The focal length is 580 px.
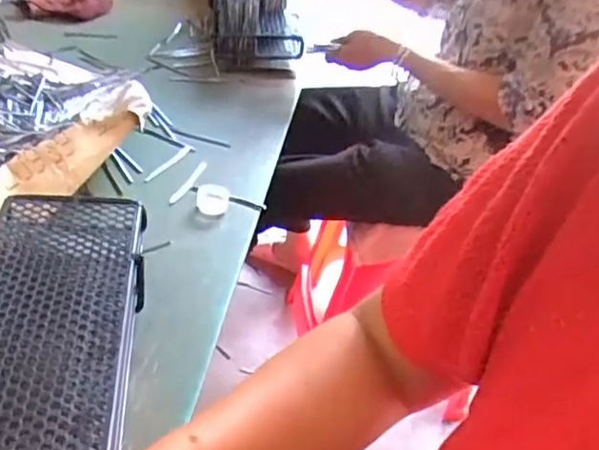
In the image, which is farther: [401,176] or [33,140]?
[401,176]

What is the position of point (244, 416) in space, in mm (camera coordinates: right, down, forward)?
(-31, 107, 319)

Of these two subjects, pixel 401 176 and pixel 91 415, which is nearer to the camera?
pixel 91 415

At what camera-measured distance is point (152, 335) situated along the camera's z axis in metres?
0.565

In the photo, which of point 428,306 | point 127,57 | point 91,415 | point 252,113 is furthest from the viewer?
point 127,57

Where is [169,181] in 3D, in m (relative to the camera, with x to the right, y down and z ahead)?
(-0.180, -0.060, 0.790)

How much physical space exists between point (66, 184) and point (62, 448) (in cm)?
37.0

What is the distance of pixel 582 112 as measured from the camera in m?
0.255

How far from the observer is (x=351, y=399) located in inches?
14.08

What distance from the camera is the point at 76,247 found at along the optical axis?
1.815 feet

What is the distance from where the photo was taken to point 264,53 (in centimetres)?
109.3

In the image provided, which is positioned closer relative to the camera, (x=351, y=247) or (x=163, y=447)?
(x=163, y=447)

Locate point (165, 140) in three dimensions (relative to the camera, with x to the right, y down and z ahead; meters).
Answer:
(-0.205, -0.128, 0.880)

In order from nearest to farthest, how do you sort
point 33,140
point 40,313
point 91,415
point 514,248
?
point 514,248 < point 91,415 < point 40,313 < point 33,140

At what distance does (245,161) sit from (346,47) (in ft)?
1.018

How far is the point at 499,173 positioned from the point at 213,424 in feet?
0.638

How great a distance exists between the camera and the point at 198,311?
2.040 ft

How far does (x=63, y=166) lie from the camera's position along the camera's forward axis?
65.9cm

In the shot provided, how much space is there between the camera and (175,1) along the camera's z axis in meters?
1.275

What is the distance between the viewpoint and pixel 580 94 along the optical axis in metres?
0.262

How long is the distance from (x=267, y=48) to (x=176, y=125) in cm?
28.2

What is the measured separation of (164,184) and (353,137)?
500 mm

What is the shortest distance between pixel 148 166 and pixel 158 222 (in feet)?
0.470
